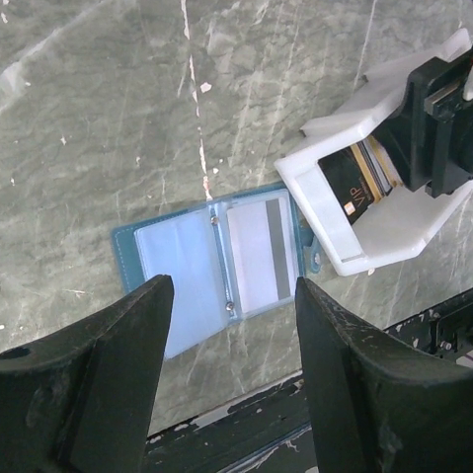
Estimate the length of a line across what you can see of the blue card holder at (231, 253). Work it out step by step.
True size: about 9.8 cm
Edge pixels: (197, 205), (231, 322)
Apparent size = sqrt((231 - 197)^2 + (322 - 205)^2) = 122 px
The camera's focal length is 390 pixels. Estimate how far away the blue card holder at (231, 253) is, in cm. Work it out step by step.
Depth = focal length * true size / apparent size = 390 * 9.8 / 122 = 31.3 cm
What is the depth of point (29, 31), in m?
0.221
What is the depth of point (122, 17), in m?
0.245
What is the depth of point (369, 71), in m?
0.350
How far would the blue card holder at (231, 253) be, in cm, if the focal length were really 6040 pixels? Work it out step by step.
Depth = focal length * true size / apparent size = 6040 * 9.8 / 122 = 485.2 cm
